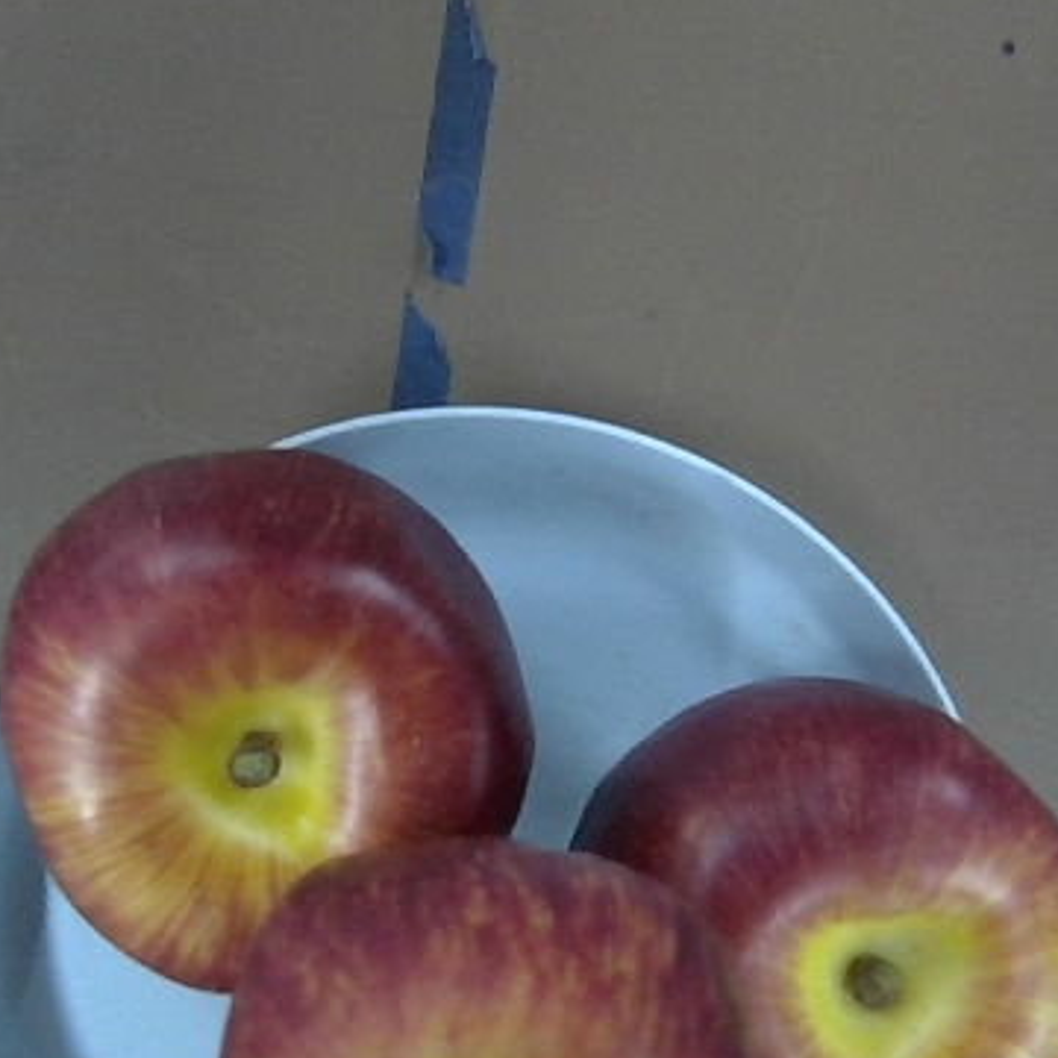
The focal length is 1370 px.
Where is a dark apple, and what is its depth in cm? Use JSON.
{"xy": [265, 680], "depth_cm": 17.1}
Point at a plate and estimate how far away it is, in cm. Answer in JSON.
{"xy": [656, 586], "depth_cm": 23.8}
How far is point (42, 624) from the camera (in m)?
0.17
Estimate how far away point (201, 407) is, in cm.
23.8
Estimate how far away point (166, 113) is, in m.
0.23
